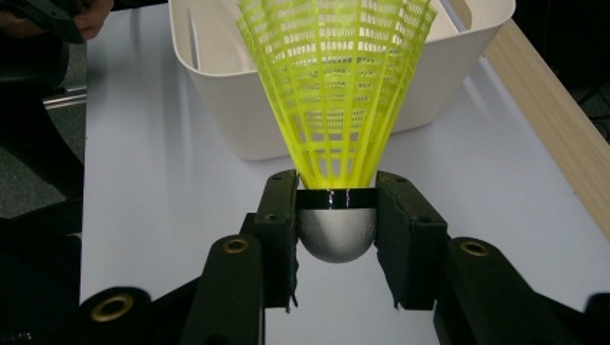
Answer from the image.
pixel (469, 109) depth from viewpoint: 37.6 centimeters.
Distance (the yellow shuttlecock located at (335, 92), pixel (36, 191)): 132.4 centimeters.
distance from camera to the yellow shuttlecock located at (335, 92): 8.7 centimeters.
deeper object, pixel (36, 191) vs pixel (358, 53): Pixel (36, 191).
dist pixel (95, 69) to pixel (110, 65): 1.8 centimeters.
